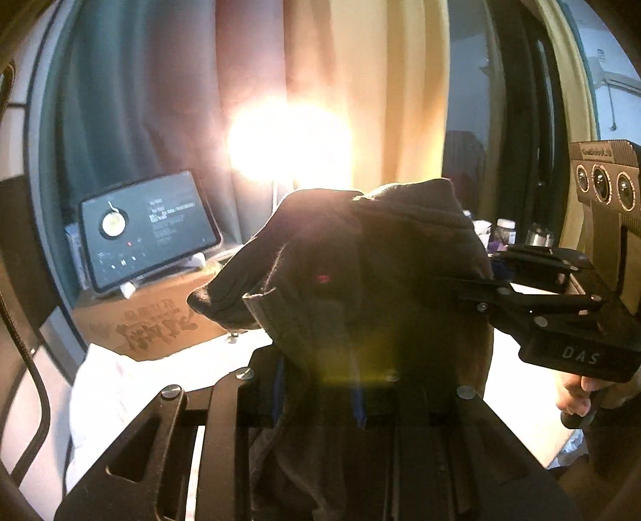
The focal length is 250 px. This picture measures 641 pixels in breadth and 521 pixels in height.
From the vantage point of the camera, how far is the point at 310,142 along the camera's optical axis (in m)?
0.41

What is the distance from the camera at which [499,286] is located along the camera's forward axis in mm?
100

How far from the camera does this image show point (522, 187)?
2.806 ft

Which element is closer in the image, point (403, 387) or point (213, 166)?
point (403, 387)

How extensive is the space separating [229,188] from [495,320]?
0.44 meters

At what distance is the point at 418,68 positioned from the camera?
14.94 inches

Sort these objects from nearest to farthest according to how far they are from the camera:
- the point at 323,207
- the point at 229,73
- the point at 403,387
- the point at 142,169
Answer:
1. the point at 403,387
2. the point at 323,207
3. the point at 229,73
4. the point at 142,169

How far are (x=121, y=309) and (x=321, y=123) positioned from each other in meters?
0.45

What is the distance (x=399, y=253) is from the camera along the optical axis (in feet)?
0.39

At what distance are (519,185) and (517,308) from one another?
49.40 inches

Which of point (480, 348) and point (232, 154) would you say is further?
point (232, 154)

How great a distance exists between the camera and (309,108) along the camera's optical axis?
1.217 ft

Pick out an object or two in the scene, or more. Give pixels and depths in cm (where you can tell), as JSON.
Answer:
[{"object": "tablet", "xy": [148, 229], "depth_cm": 32.7}, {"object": "dark garment", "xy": [361, 281], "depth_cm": 11.7}, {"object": "white-covered worktop", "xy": [120, 385]}, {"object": "cardboard box", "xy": [152, 321], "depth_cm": 31.4}]

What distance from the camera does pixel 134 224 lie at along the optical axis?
312mm

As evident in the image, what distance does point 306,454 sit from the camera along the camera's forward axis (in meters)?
0.08

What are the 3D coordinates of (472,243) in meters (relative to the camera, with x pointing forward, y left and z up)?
(0.118, -0.085, 0.011)

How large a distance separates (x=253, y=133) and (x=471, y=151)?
97.7cm

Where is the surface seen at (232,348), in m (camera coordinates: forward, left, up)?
(0.386, 0.150, -0.146)
